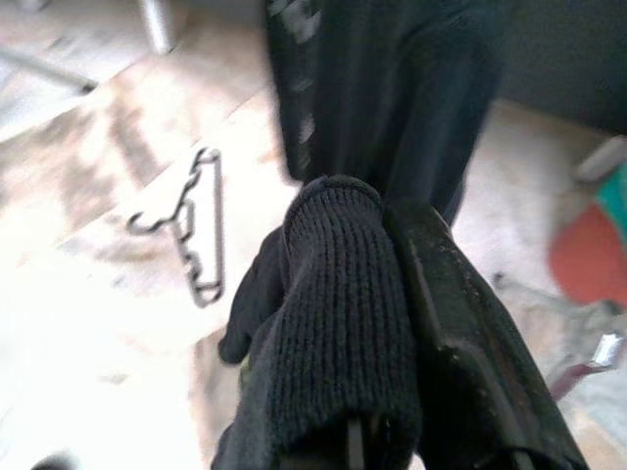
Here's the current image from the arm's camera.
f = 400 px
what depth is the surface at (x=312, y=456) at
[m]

0.064

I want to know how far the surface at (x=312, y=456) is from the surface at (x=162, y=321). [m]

0.716

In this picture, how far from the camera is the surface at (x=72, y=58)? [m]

1.009

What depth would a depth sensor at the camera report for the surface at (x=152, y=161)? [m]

0.880

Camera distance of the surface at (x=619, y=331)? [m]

0.383

